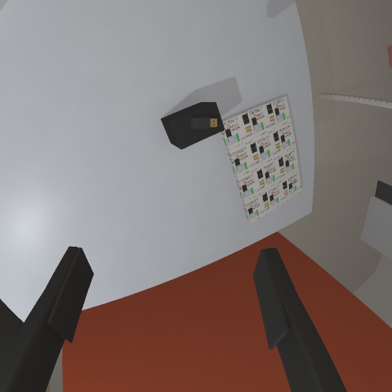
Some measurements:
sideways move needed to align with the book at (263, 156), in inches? Right 6.3 in.
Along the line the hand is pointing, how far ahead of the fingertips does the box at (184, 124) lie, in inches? 9.3 in.
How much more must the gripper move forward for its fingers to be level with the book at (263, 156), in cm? 33.2 cm.
